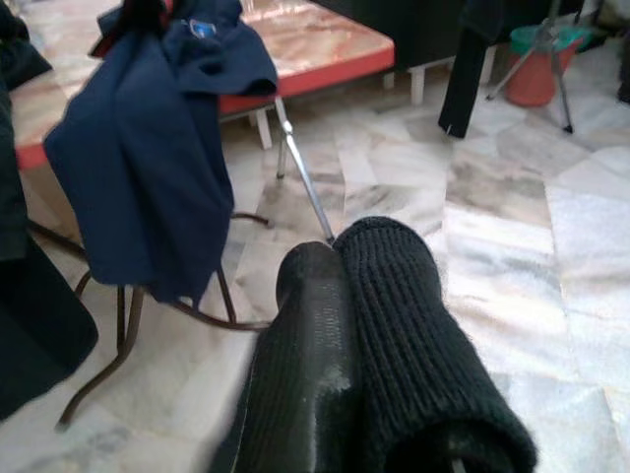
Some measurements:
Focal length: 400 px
Work out which of the point at [519, 314] and the point at [558, 188] is closer to the camera. -> the point at [519, 314]
the depth at the point at [150, 387]? A rough figure will do. -> roughly 89 cm
With the point at [614, 367] as zero, what's the depth of the point at [563, 222]? A rough figure will do. -> roughly 32 cm
What is the depth value of the point at [415, 359]? A rough figure will do. -> roughly 6 cm
Taking 200 cm as the threshold, is the point at [266, 231] beyond it from the camera? -> no
Based on this photo, what's the distance between the point at [266, 231] and the point at [563, 222]? A rough figure will do. -> roughly 88 cm
